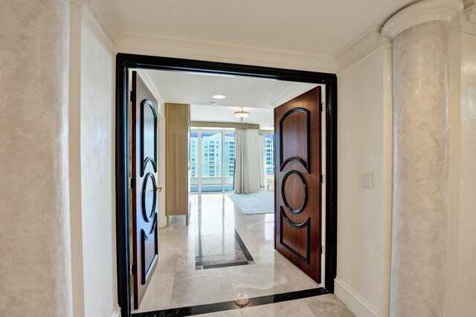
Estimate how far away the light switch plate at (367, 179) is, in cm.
156.5
